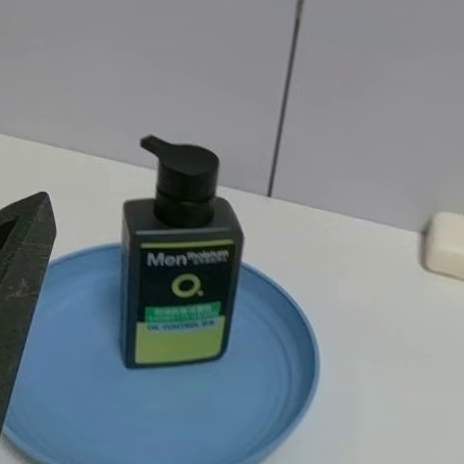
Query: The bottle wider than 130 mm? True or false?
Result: False.
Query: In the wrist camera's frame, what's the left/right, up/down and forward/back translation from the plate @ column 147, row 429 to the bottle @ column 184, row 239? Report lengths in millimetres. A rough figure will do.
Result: 22 mm right; 107 mm up; 19 mm back.
